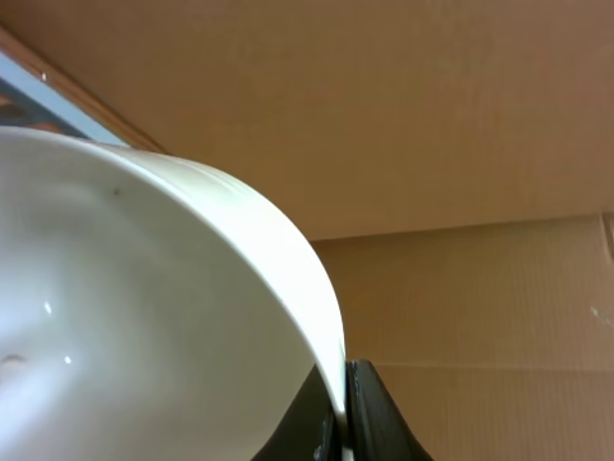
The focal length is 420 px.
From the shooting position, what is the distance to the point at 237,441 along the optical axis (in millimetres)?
140

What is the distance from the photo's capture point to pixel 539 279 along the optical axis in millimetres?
536

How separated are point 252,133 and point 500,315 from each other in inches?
15.96

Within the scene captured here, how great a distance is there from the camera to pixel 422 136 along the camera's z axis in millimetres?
347

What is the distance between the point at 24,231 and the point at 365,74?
0.230m

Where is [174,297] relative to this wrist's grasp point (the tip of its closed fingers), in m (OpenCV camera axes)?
(-0.052, -0.012, 0.048)

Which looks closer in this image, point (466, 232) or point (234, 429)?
point (234, 429)

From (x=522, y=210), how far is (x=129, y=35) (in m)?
0.422

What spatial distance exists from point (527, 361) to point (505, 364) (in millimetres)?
27

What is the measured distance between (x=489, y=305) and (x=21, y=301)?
539 millimetres

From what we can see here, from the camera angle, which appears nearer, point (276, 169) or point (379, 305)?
point (276, 169)

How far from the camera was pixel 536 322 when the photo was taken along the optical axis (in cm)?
51.9

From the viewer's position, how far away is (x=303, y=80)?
0.967ft

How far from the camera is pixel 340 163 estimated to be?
394 mm

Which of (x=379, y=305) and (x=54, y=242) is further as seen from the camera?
(x=379, y=305)

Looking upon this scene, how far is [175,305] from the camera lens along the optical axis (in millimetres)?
143

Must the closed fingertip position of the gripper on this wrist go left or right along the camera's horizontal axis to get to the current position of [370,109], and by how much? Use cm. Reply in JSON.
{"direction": "right", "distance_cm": 4.2}

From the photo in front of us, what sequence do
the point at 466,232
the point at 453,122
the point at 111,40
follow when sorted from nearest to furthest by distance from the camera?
the point at 111,40 < the point at 453,122 < the point at 466,232

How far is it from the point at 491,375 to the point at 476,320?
0.072m

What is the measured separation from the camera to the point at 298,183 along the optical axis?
43.2 centimetres

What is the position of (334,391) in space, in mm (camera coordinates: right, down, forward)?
(5, 27, 70)

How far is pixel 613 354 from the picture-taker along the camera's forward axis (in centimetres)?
47.6

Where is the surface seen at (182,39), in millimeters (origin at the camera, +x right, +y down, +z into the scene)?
(-78, -121, 268)

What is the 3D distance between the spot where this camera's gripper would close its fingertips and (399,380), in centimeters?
50.1

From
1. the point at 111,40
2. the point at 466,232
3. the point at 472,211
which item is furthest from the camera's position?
the point at 466,232

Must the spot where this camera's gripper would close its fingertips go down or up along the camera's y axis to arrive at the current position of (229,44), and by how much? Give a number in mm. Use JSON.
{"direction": "up", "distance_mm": 154}

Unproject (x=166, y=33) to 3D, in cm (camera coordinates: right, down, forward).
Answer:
(-8.6, -12.2, 26.4)
